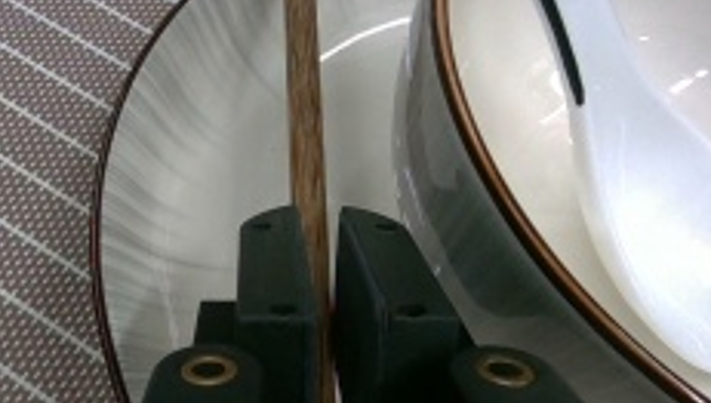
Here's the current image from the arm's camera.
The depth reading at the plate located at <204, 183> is 14.0 cm.
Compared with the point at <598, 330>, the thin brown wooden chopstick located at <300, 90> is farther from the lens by 4.2 cm.
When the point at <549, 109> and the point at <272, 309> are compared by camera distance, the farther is the point at <549, 109>.
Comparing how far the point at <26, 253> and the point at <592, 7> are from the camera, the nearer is the point at <592, 7>.
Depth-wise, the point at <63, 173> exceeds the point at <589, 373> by 7.1 cm.
